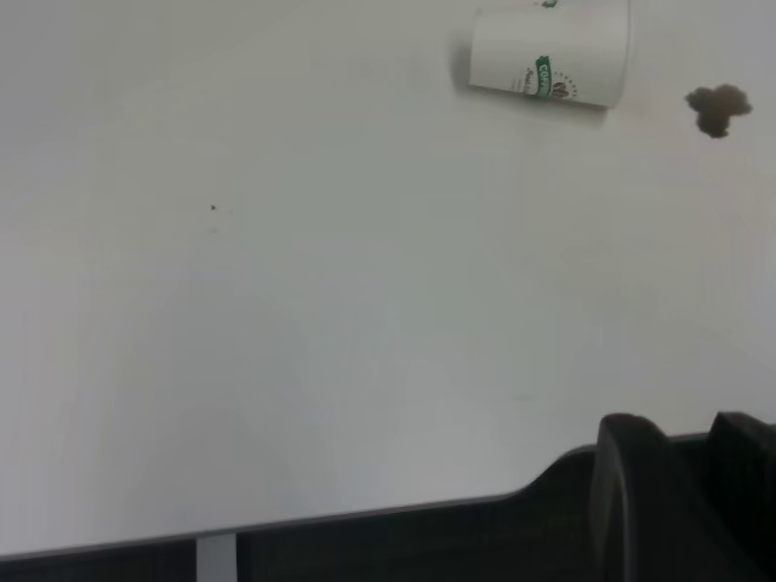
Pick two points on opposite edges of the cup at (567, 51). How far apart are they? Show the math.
Actual size ≈ 12.2 cm
Endpoints: (470, 45), (628, 55)
Size in pixels = √((628 − 470)² + (55 − 45)²) = 158 px
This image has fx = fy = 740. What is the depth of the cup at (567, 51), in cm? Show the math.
Depth = focal length × actual size ÷ size in pixels = 740 × 12.2 ÷ 158 = 57.1 cm
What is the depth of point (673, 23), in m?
0.69
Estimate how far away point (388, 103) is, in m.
0.62
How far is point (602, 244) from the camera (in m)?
0.57
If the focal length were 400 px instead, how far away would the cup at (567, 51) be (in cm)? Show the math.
Depth = focal length × actual size ÷ size in pixels = 400 × 12.2 ÷ 158 = 30.9 cm
